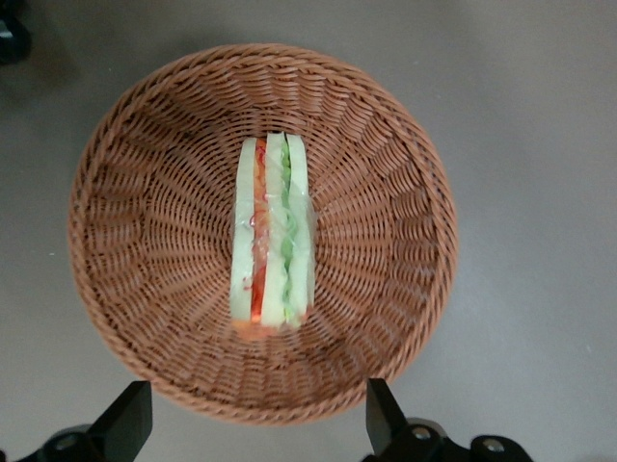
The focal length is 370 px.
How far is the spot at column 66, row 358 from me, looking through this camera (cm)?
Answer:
Approx. 36.1 centimetres
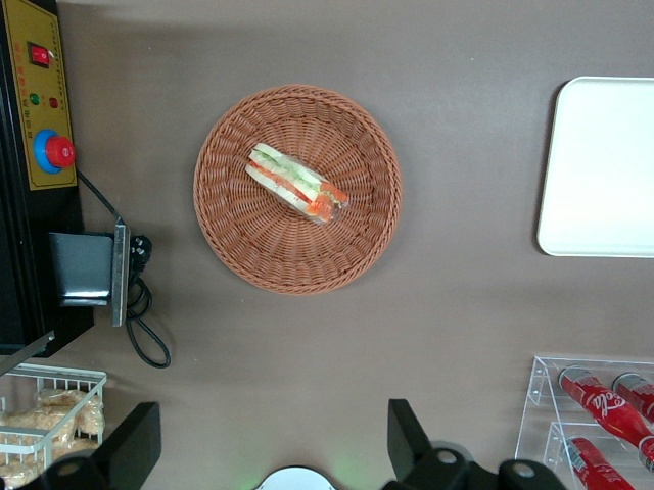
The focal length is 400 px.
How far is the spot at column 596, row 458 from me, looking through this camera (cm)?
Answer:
Approx. 57.4 centimetres
